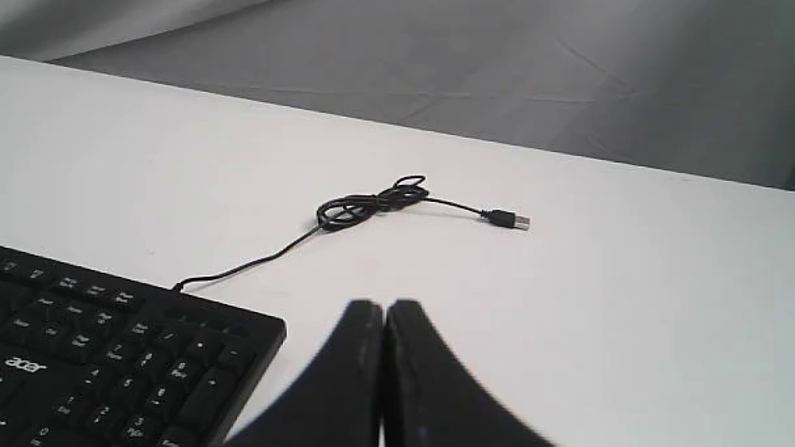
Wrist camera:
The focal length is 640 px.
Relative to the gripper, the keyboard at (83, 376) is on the left.
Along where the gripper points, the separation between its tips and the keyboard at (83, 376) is 0.18 m.
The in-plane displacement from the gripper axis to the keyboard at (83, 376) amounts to 0.15 m left and 0.13 m down.
